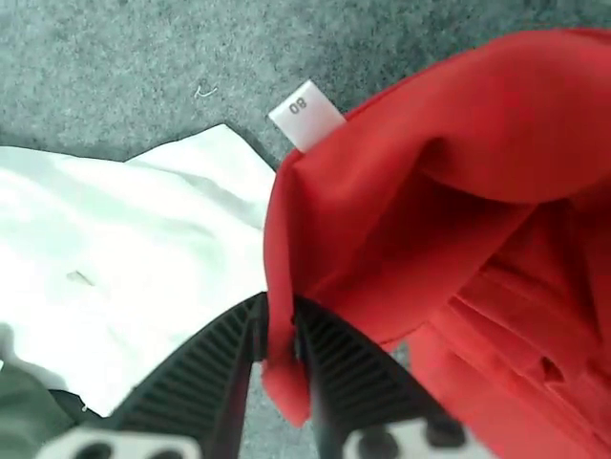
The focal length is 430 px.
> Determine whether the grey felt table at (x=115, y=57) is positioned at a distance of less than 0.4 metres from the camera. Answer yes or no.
yes
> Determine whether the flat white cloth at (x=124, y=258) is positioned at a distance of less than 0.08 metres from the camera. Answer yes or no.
no
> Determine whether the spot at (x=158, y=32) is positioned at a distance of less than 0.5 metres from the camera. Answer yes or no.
yes
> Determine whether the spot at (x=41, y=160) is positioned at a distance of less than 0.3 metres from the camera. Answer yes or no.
yes
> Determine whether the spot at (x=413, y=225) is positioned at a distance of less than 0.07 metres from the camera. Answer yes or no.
no
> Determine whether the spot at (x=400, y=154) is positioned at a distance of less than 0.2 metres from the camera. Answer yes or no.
yes
